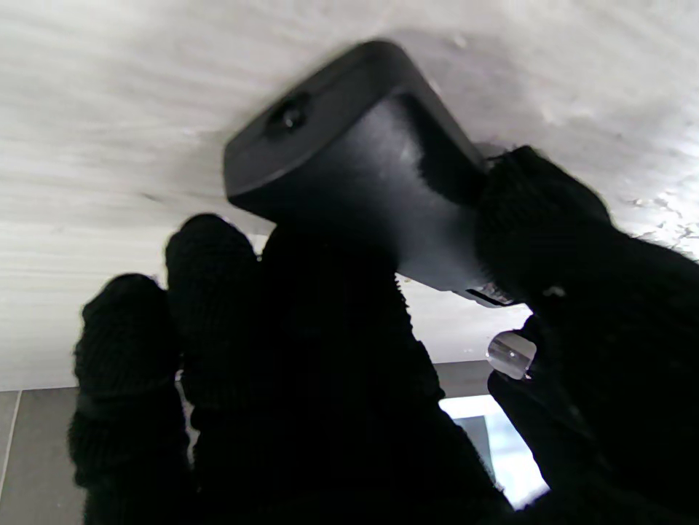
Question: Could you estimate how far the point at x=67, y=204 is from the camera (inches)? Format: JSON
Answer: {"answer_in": 3.5}

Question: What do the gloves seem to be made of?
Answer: Black knitted fabric

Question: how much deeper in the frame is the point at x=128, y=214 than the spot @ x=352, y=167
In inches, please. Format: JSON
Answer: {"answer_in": 1.0}

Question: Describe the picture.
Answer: Black-gloved fingers hold a dark, smooth, angular device against a pale, streaked surface, with a small shiny cylindrical piece and a bright patch at the lower right.

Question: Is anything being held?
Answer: Yes, a black plastic-looking device is being held.

